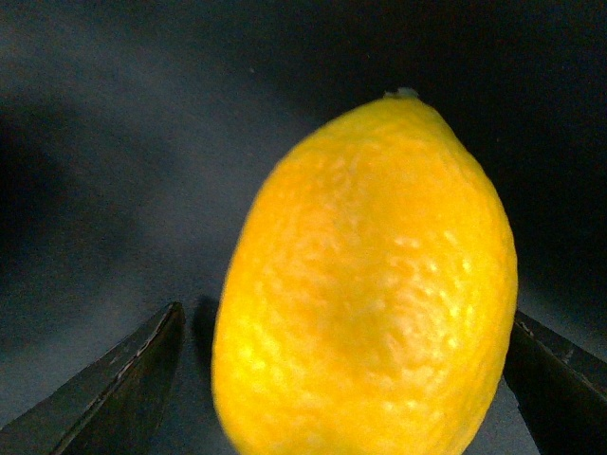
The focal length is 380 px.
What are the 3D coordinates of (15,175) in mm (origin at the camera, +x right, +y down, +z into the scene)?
(-86, -17, 112)

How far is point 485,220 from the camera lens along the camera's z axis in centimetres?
6.3

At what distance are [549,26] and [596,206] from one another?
5.5cm

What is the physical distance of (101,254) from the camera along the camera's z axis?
0.110m

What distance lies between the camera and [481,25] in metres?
0.112

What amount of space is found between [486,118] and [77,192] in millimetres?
123

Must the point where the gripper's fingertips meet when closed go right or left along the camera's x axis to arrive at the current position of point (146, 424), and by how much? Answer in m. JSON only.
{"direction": "left", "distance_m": 0.042}

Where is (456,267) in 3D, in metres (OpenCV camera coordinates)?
(0.024, 0.006, 0.060)

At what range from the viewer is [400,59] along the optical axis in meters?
0.112

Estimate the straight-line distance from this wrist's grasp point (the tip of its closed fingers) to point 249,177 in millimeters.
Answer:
47

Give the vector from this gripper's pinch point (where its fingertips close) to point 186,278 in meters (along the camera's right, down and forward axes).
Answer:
(-0.042, -0.009, 0.009)

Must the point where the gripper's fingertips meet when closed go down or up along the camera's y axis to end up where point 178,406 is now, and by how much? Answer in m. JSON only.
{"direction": "down", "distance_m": 0.027}

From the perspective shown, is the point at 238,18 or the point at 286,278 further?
the point at 238,18

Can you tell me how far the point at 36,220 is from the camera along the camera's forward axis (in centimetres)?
11.1

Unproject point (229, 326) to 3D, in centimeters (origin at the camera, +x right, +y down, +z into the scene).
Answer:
(-1.3, 1.7, 6.6)

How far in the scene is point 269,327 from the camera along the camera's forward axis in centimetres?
6.1

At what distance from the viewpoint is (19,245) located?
0.362ft

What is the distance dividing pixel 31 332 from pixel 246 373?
0.084 m

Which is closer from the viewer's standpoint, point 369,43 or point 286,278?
point 286,278

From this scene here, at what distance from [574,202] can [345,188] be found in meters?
0.086

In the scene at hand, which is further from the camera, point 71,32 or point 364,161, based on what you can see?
point 71,32

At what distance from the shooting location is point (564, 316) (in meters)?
0.105

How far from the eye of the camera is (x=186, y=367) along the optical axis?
106mm

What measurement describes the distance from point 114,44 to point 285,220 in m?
0.095

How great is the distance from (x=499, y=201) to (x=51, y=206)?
0.119 meters
